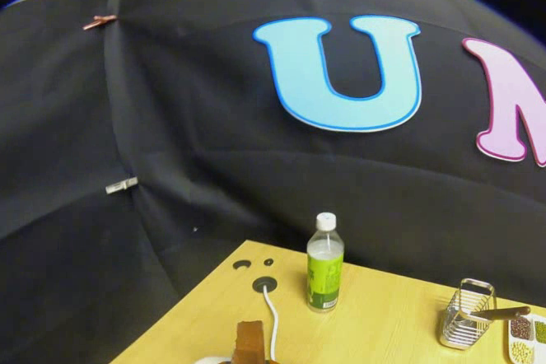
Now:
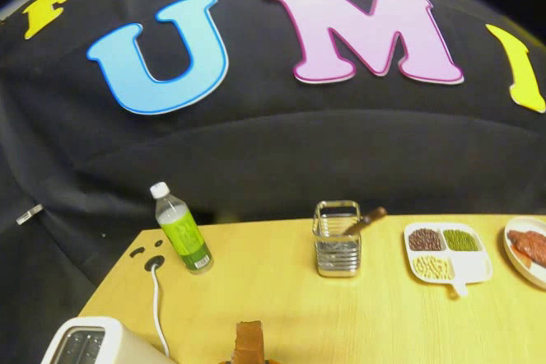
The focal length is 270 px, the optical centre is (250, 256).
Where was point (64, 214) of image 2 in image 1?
[160, 196]
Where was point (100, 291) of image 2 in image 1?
[193, 295]
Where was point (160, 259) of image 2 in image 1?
[271, 280]
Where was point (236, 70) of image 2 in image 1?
[423, 114]
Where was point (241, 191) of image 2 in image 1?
[376, 234]
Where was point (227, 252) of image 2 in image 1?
[351, 296]
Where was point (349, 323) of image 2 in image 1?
out of view
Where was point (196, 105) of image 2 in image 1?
[370, 135]
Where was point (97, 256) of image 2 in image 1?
[180, 248]
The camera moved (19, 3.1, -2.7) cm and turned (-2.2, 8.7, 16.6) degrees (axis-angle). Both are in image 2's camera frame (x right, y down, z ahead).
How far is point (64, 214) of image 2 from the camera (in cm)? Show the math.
Match in image 1: (160, 196)
Lens distortion: too large to triangulate
Depth by eye ≈ 73.3 cm
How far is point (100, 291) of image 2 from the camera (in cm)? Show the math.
Match in image 1: (193, 295)
Lens distortion: too large to triangulate
Depth by eye ≈ 58.5 cm
